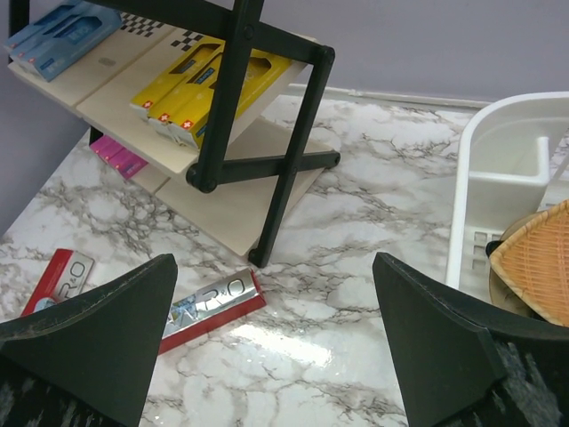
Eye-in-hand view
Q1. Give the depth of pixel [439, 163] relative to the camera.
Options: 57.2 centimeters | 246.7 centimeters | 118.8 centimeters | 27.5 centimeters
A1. 57.2 centimeters

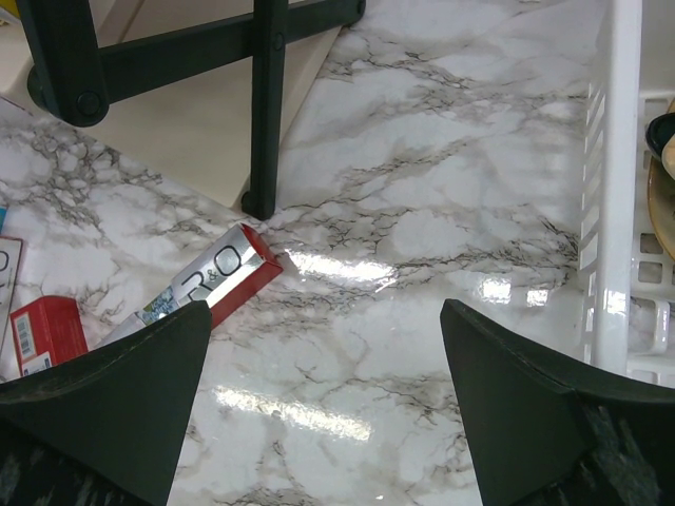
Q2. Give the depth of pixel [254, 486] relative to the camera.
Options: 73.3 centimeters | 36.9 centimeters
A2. 36.9 centimeters

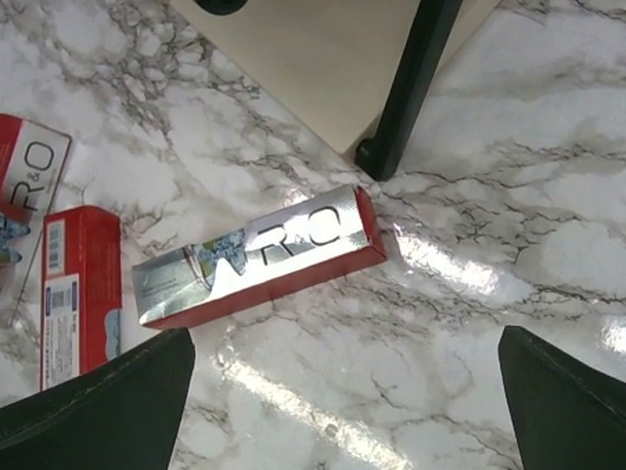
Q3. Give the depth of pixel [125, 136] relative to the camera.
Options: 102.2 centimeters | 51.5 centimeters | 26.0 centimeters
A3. 51.5 centimeters

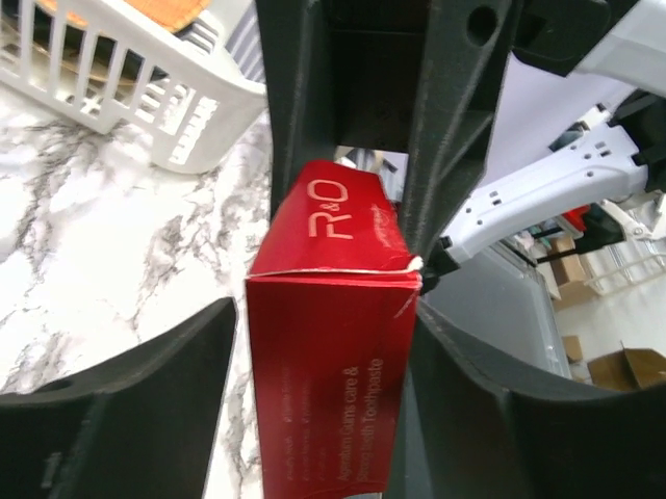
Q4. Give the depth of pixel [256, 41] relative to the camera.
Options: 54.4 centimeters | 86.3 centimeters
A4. 54.4 centimeters

